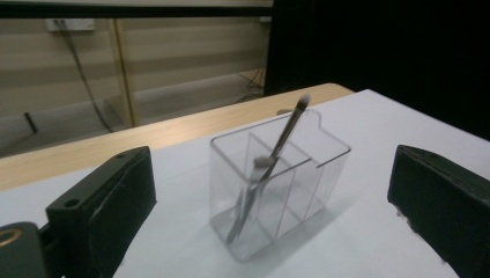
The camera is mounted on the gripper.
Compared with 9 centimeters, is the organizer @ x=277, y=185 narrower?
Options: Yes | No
No
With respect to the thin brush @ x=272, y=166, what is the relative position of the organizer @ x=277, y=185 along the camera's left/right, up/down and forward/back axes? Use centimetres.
0.3 centimeters to the right, 1.4 centimeters down, 1.0 centimeters back
